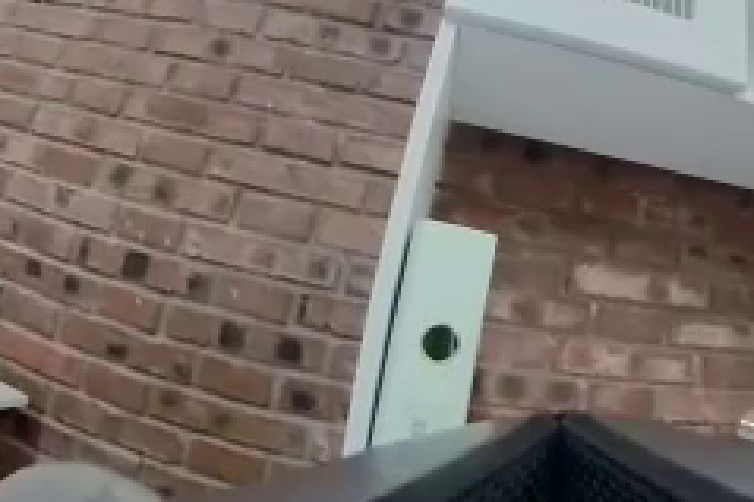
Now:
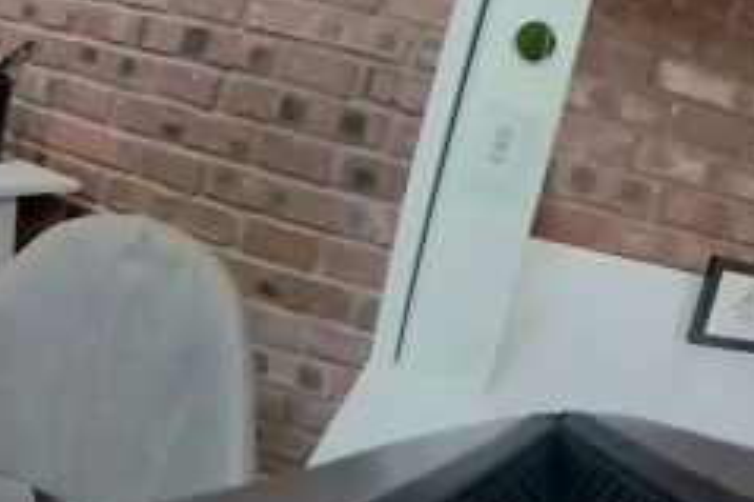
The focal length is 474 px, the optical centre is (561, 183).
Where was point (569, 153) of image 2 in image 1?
[496, 362]
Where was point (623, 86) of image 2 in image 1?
[541, 294]
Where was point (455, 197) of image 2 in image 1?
hidden
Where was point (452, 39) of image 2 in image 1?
[370, 340]
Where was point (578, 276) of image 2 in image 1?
hidden
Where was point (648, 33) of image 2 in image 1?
[561, 241]
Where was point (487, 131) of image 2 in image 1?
[406, 423]
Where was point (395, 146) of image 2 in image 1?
[332, 369]
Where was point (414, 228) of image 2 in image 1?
out of view
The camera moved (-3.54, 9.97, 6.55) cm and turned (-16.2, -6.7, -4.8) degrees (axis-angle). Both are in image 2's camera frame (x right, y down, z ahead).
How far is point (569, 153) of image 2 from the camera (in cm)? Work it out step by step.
In image 1: (496, 362)
Lens distortion: too large to triangulate
Depth by eye: about 63.1 cm
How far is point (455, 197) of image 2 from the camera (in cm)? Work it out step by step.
In image 1: hidden, so can't triangulate
Depth by eye: about 28.5 cm
